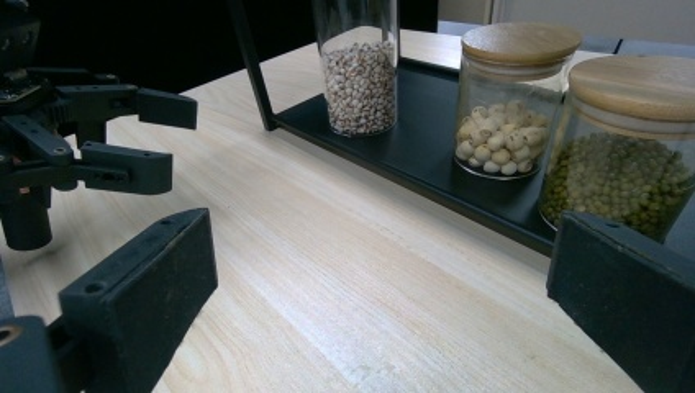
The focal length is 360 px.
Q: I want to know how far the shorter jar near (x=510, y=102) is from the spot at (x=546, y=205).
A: 2.9 inches
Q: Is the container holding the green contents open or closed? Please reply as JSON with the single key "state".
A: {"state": "closed"}
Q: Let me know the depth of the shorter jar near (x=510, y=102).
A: 9.6 inches
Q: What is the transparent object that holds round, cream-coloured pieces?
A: It is a glass jar with a wooden lid.
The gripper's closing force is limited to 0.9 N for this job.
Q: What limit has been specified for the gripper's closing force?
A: 0.9 N
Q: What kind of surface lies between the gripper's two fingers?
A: It is a light-coloured tabletop with a wood-grain finish.
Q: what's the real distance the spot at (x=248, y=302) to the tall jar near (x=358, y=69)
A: 8.4 inches
